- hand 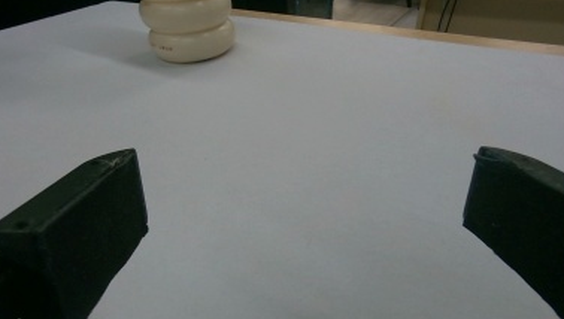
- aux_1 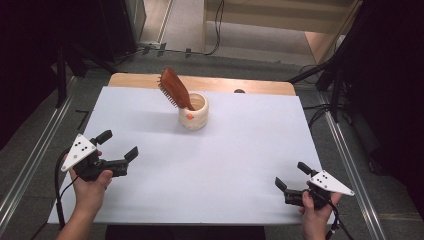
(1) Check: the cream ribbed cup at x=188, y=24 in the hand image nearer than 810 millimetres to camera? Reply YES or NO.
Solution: YES
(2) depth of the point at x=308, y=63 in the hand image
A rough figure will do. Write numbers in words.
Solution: Three hundred fifty-eight millimetres
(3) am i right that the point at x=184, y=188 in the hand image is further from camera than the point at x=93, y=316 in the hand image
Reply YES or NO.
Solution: YES
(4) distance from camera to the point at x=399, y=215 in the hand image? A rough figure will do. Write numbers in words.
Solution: One hundred eighty-three millimetres
